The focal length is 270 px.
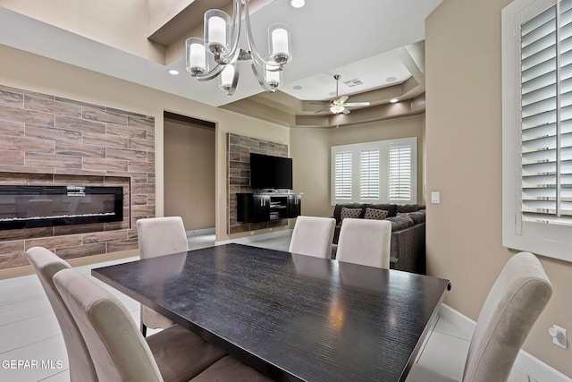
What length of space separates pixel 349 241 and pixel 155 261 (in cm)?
139

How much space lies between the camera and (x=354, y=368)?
70cm

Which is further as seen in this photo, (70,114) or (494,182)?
(70,114)

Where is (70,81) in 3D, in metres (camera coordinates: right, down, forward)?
(-3.02, -1.53, 3.74)

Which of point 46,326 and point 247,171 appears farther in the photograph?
point 247,171

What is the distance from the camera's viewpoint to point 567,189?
1.49 metres

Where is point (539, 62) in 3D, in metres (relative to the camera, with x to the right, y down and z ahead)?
(1.56, -0.79, 1.64)

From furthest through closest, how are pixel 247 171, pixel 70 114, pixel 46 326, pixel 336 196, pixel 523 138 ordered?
pixel 336 196, pixel 247 171, pixel 70 114, pixel 46 326, pixel 523 138

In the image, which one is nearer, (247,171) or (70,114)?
(70,114)

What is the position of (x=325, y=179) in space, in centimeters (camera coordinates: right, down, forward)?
(118, -34, 794)

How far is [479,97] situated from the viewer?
2.14 meters

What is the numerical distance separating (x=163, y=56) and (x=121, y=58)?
1.66 feet

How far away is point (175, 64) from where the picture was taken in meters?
3.72

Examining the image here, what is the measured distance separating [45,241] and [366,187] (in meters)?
6.56

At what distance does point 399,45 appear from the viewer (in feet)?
10.7

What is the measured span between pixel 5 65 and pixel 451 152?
5.12 metres

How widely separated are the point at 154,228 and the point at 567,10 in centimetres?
305

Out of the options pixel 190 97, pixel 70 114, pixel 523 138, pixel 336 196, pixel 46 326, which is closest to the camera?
pixel 523 138

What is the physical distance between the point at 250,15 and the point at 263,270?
253cm

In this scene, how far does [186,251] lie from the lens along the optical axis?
2.10 m

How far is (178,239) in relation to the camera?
2324 millimetres

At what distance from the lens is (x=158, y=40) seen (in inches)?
141

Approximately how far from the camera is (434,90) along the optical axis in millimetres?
2641
